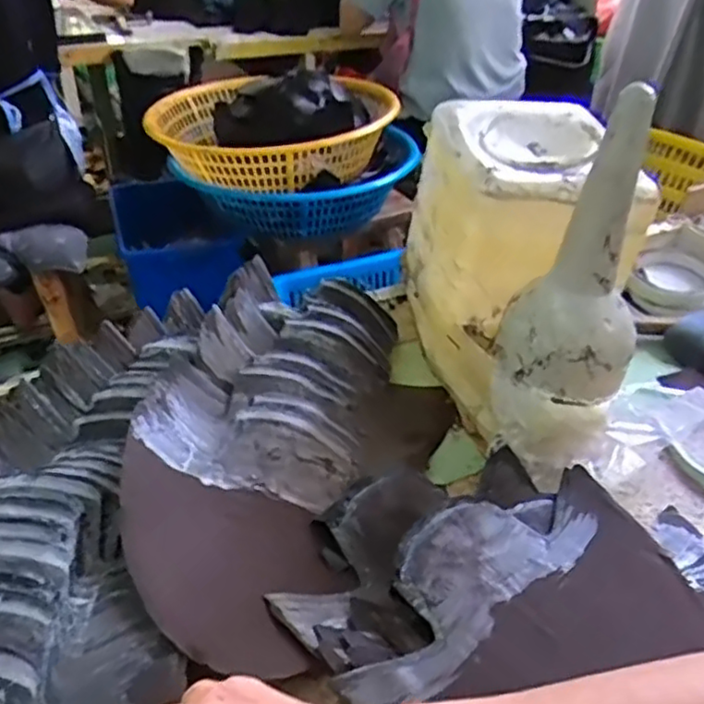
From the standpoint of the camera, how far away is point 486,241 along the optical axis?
47.3 cm

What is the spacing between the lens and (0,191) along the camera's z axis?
135.7 cm

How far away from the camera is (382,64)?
5.573 feet

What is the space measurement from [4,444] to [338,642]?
27.3 cm

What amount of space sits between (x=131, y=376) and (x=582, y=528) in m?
0.324

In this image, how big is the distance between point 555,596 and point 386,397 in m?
0.222

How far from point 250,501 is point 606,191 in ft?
0.926

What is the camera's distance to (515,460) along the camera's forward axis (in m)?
0.472

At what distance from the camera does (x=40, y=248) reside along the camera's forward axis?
1.341 m

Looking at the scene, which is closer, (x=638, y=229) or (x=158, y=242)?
(x=638, y=229)

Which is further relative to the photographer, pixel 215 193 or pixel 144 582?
pixel 215 193

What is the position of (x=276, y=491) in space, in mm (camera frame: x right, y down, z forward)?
(-48, 88, 434)

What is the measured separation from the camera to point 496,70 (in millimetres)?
1552

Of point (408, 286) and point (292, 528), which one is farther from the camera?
point (408, 286)

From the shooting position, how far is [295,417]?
482 millimetres

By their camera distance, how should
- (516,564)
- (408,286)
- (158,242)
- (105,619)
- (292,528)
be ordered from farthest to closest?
(158,242)
(408,286)
(292,528)
(516,564)
(105,619)

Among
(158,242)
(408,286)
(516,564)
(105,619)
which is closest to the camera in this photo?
(105,619)

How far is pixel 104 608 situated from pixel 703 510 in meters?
0.383

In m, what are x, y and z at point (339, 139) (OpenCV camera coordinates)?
(-0.023, -0.397, 1.280)

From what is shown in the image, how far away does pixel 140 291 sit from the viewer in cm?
143.8

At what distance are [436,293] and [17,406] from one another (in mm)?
318

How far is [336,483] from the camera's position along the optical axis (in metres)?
0.449

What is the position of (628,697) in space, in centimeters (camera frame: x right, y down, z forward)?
(9.6, 12.0, 23.9)
